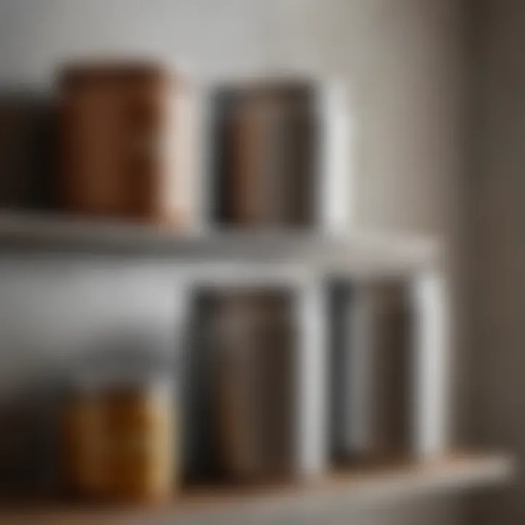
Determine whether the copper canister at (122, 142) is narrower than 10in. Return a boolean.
True
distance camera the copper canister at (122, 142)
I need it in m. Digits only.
1.68
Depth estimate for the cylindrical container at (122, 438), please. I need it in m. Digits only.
1.68
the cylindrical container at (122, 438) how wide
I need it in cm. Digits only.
10
